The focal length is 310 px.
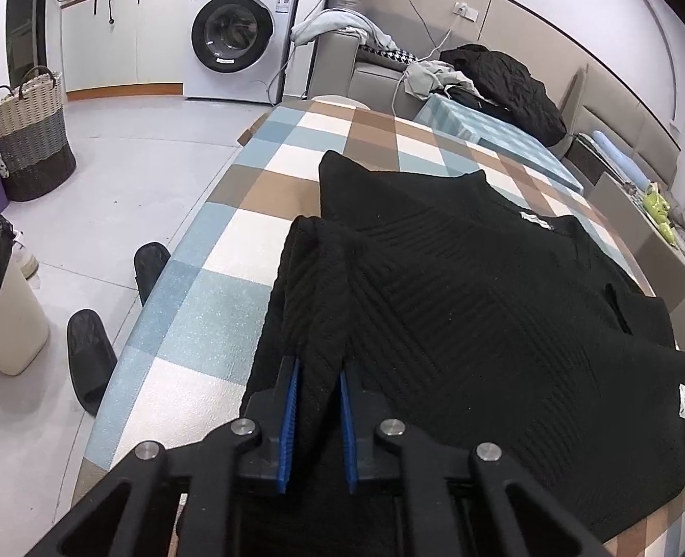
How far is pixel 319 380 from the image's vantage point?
4.09 inches

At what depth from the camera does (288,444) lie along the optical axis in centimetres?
7.0

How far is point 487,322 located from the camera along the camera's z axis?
16.5 centimetres

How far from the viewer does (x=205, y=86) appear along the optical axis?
1471 mm

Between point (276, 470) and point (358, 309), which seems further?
point (358, 309)

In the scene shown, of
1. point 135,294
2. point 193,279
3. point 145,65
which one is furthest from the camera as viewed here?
point 145,65

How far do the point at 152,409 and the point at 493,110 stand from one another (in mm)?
1687

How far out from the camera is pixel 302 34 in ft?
3.658

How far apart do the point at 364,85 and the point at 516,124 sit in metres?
0.798

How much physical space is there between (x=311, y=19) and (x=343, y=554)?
5.412 feet

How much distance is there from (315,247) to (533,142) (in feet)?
5.016

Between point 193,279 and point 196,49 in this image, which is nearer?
point 193,279

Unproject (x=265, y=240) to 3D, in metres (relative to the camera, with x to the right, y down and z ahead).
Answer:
(-0.052, -0.026, 0.212)

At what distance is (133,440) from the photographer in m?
0.104

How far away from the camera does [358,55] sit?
1.347 meters

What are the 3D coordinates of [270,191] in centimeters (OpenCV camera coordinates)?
(-5.8, -7.2, 25.1)

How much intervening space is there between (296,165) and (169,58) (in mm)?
1911

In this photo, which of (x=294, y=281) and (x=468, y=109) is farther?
(x=468, y=109)

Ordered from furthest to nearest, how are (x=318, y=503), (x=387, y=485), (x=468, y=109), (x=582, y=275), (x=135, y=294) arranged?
(x=468, y=109) → (x=135, y=294) → (x=582, y=275) → (x=318, y=503) → (x=387, y=485)

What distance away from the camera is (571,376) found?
6.24 inches

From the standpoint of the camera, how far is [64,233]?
2.333ft

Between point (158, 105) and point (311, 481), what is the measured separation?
204.1 cm

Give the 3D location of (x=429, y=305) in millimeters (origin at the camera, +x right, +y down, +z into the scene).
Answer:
(45, 13, 160)
